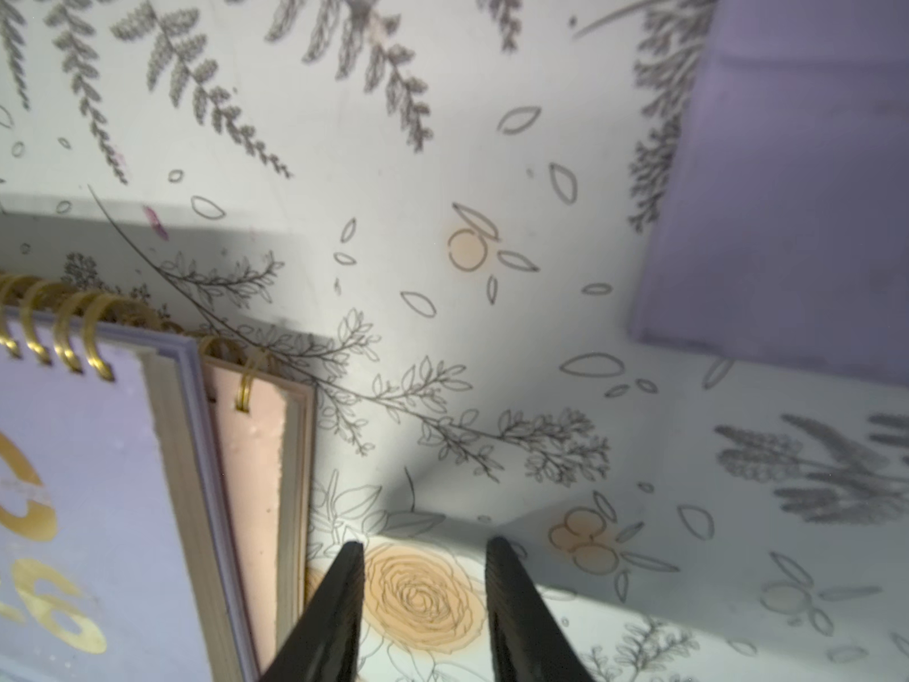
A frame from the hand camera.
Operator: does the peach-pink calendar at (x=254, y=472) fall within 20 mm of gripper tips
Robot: no
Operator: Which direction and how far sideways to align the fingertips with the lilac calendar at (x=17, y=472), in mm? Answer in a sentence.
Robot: Taken left-right from the claw, the lilac calendar at (x=17, y=472) is located 103 mm left.
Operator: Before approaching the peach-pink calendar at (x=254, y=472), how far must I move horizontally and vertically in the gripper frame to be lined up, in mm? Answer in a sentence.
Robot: The in-plane displacement from the gripper axis to the peach-pink calendar at (x=254, y=472) amounts to 40 mm left and 22 mm up.
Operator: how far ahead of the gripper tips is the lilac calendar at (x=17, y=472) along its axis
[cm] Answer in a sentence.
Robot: Looking down the gripper's axis, the fingertips are behind the lilac calendar at (x=17, y=472) by 1.0 cm.
